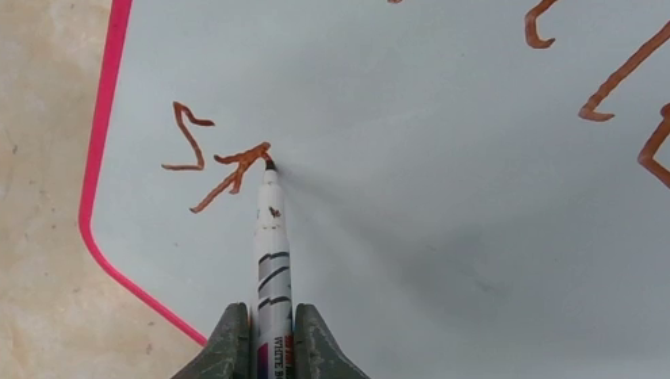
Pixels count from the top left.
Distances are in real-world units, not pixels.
Distance (point column 520, row 368, point column 26, row 210)	241 millimetres
Distance (point column 276, row 218, point column 364, row 186)	29 millimetres
Distance (point column 117, row 43, point column 211, row 4)	42 millimetres
point column 79, row 372 or point column 117, row 43 farther away	point column 79, row 372
depth to point column 276, row 218	159 millimetres
point column 364, row 186 distance from viewpoint	173 millimetres
point column 26, row 210 camera range	285 millimetres
